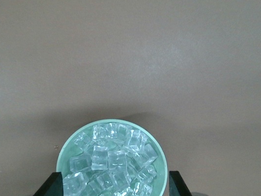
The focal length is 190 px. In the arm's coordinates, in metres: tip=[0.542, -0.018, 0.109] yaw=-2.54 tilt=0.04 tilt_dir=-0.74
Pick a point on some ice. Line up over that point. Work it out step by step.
Ice: pixel (112, 176)
Where the gripper would land: (119, 147)
Offset right in the picture ≈ -0.011 m
Offset up in the picture ≈ -0.040 m
Picture right, in the arm's axes = (cos(yaw), sin(yaw)) = (cos(-2.54), sin(-2.54)) = (-0.824, -0.566)
Picture up, in the arm's axes = (-sin(yaw), cos(yaw)) = (0.566, -0.824)
Move = offset right × picture right + offset up × picture up = -0.011 × (-0.824, -0.566) + (-0.040) × (0.566, -0.824) = (-0.014, 0.039) m
Goal = tip + move = (0.542, -0.018) + (-0.014, 0.039) = (0.528, 0.021) m
Distance to move = √((-0.014)² + 0.039²) = 0.041 m
Lined up before the move (within 0.02 m)? 0.041 ≥ 0.02, so no
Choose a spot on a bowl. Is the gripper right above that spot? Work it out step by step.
Bowl: pixel (64, 158)
Where the gripper would land: (119, 147)
Offset right in the picture ≈ -0.069 m
Offset up in the picture ≈ -0.008 m
Picture right, in the arm's axes = (cos(yaw), sin(yaw)) = (cos(-2.54), sin(-2.54)) = (-0.824, -0.566)
Picture up, in the arm's axes = (-sin(yaw), cos(yaw)) = (0.566, -0.824)
Move = offset right × picture right + offset up × picture up = -0.069 × (-0.824, -0.566) + (-0.008) × (0.566, -0.824) = (0.052, 0.046) m
Goal = tip + move = (0.542, -0.018) + (0.052, 0.046) = (0.594, 0.028) m
Distance to move = √(0.052² + 0.046²) = 0.069 m
Lined up (within 0.02 m)? 0.069 ≥ 0.02, so no
